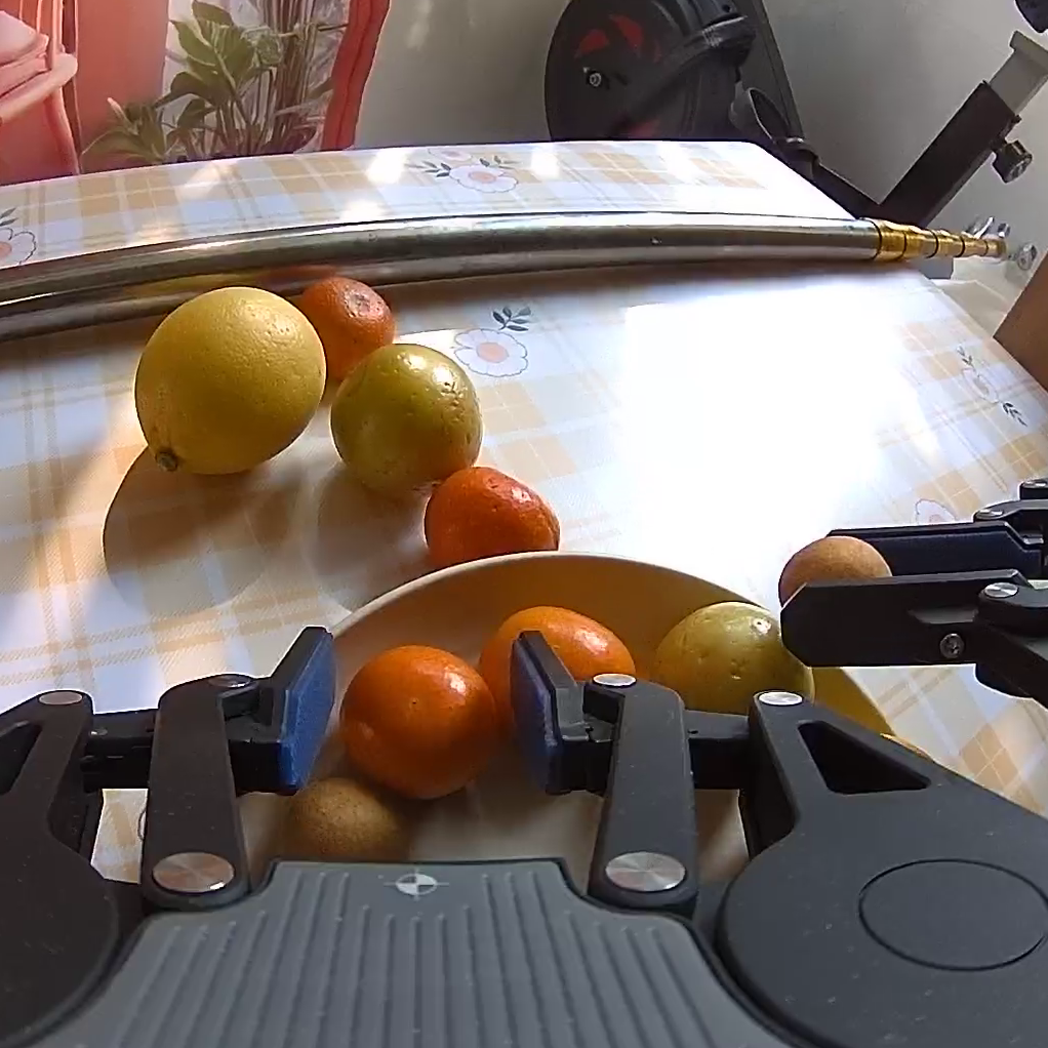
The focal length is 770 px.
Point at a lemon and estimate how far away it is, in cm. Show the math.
Location: (230, 375)
Edges: (135, 380), (324, 380)
Span in the image = 324 - 135 = 189 px
True span ≈ 5.6 cm
Depth = focal length * true span / span in the image = 770 * 5.6 / 189 = 22.8 cm
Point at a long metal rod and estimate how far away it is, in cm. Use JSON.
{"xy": [122, 282], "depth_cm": 26.3}
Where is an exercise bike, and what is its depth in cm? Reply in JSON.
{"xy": [663, 46], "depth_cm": 105.6}
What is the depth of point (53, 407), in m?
0.245
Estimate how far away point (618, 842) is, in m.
0.066
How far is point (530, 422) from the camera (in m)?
0.281
